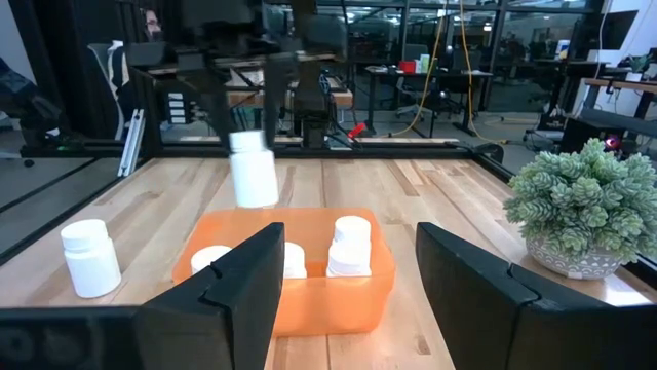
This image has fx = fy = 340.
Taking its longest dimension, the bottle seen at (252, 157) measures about seventy millimetres.
